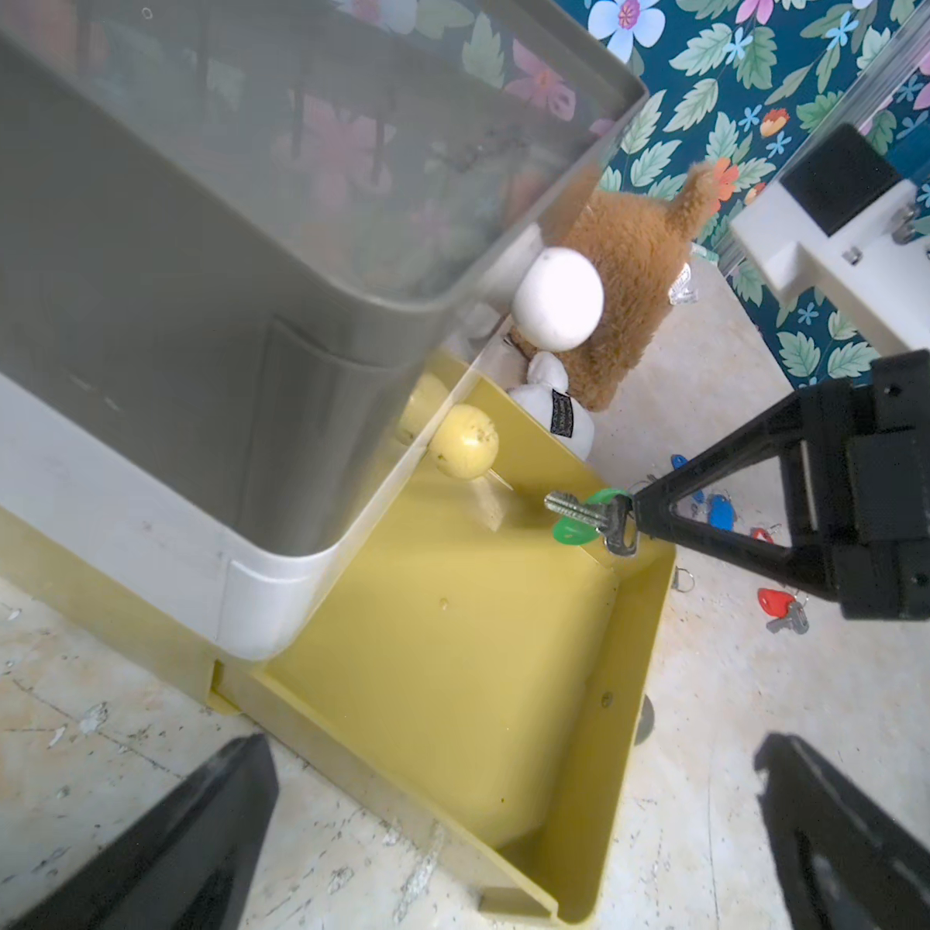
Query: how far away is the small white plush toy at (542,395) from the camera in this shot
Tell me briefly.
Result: Around 36.1cm.
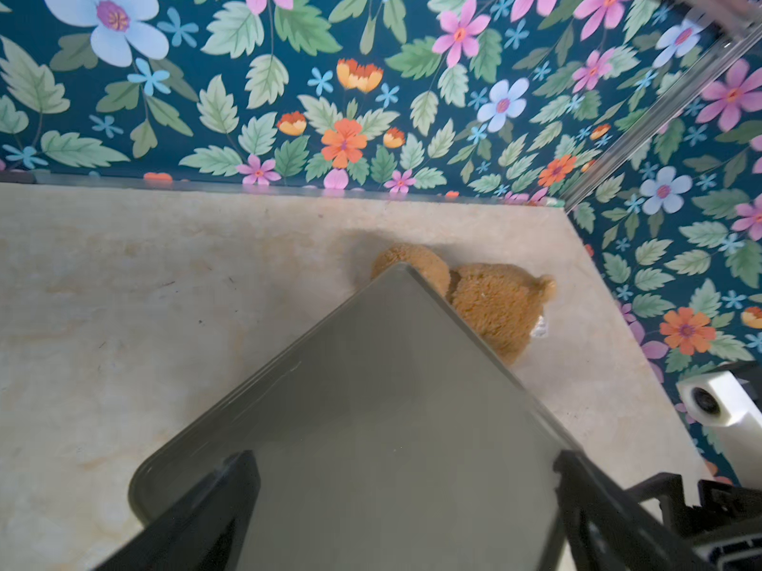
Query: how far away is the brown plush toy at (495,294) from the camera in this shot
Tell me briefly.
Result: Around 40.0cm.
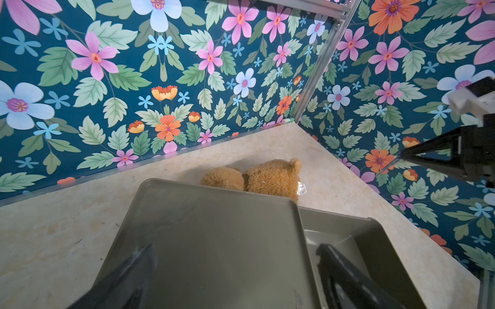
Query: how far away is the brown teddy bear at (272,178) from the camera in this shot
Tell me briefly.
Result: Around 37.4cm.
